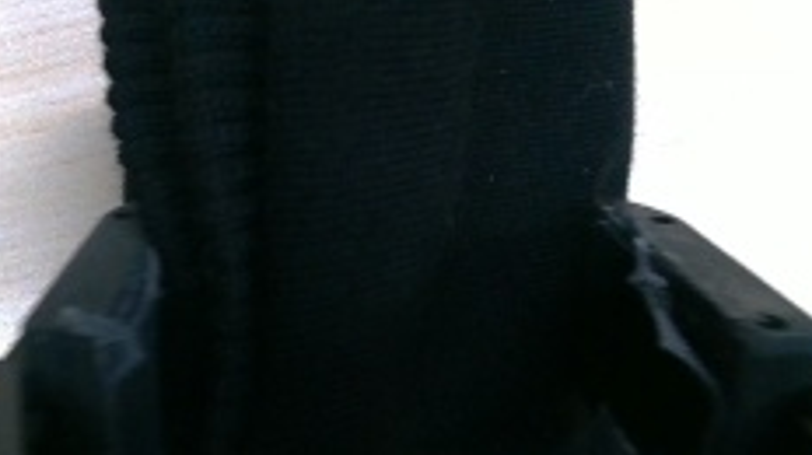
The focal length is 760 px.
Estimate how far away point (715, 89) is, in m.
0.125
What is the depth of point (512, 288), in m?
0.088
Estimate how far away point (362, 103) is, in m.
0.079
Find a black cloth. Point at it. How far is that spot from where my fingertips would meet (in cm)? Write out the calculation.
Where the fingertips would meet: at (383, 264), depth ≈ 11.4 cm
Black cloth: at (372, 54), depth ≈ 7.9 cm
Forward = object depth - fingertip depth = 7.9 - 11.4 = -3.5 cm
Right of the fingertips ≈ -0.4 cm
Down from the fingertips ≈ -2.4 cm
Straight-line distance = sqrt(forward^2 + right^2 + down^2) = sqrt((-3.5)^2 + (-0.4)^2 + (-2.4)^2) = 4.3 cm
